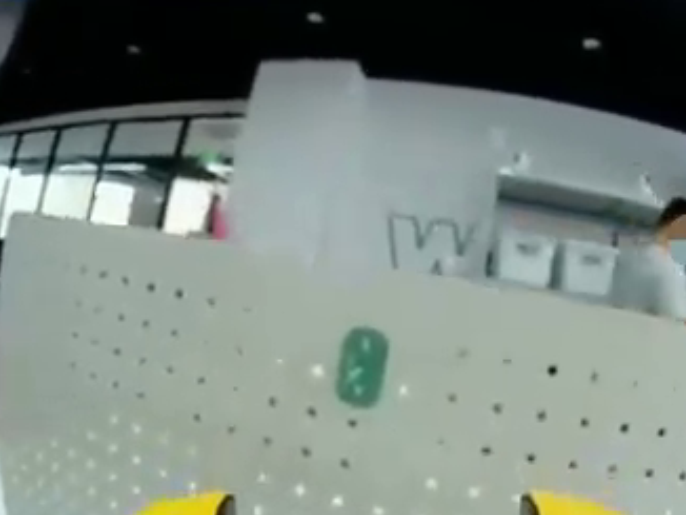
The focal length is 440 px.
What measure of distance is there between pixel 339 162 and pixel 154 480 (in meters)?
2.64

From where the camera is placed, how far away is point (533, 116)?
2607 mm

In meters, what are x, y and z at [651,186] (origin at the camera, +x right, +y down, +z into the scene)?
(1.936, -0.495, 2.321)

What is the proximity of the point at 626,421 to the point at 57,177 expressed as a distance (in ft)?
18.05

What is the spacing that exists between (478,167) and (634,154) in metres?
1.06

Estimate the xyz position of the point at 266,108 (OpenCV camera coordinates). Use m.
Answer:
(-0.544, -1.046, 2.973)

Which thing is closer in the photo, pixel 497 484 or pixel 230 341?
pixel 497 484

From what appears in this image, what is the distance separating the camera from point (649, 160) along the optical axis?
234.3 centimetres

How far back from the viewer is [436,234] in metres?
2.70

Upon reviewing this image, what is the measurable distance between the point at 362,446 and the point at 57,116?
564.5 cm

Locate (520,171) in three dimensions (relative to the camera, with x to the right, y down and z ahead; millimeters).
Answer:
(860, -434, 2036)

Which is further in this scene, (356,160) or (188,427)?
(356,160)

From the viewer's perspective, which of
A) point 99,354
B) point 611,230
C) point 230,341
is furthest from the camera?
point 611,230

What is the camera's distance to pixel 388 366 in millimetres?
238

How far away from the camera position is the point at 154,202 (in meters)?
3.96

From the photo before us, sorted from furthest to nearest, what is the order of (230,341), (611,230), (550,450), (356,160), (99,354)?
(356,160) → (611,230) → (99,354) → (230,341) → (550,450)

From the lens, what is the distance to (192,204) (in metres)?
3.82

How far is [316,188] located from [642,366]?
2680 millimetres

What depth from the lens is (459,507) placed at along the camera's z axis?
21.8cm

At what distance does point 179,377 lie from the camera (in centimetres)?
27.3

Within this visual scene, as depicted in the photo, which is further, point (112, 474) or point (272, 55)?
point (272, 55)

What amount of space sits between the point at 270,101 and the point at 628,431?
3094 millimetres

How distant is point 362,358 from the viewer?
9.52 inches
